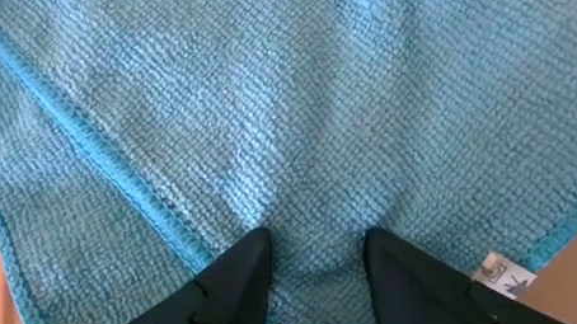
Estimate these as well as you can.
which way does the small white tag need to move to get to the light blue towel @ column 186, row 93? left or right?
left

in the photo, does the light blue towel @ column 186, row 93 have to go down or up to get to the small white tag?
down

